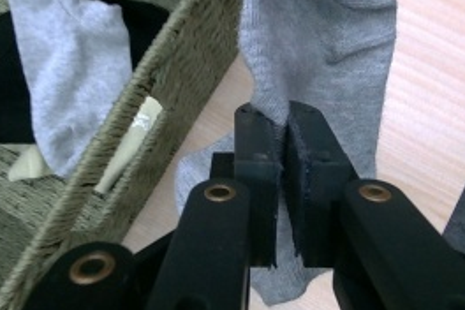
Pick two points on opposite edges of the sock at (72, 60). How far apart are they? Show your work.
Actual size ≈ 6.9 cm
Edge pixels: (23, 70), (127, 50)
Apparent size = sqrt((127 - 23)^2 + (70 - 50)^2) = 106 px
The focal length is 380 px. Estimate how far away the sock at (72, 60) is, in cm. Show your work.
Distance = focal length * actual size / apparent size = 380 * 6.9 / 106 = 24.7 cm
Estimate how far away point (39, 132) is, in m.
0.248
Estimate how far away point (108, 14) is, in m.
0.251
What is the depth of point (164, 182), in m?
0.284
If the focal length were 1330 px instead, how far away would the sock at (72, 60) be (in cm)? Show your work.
Distance = focal length * actual size / apparent size = 1330 * 6.9 / 106 = 86.6 cm
